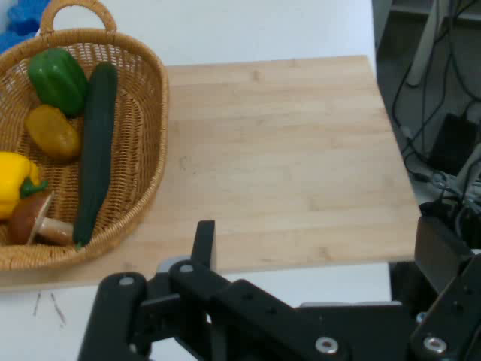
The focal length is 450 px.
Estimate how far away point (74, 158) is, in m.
0.60
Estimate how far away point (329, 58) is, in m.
0.75
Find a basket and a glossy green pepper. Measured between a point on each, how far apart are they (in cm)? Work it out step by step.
Basket: pixel (139, 146), depth ≈ 63.5 cm
Glossy green pepper: pixel (57, 78), depth ≈ 61.2 cm
Difference across the image ≈ 13.6 cm
Depth difference = 63.5 - 61.2 = 2.3 cm
Total distance = √(difference across the image² + depth difference²) = √(13.6² + 2.3²) = 13.8 cm
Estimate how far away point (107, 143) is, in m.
0.59
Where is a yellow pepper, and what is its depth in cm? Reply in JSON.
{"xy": [20, 182], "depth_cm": 53.4}
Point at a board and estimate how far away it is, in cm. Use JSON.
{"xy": [284, 156], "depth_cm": 63.5}
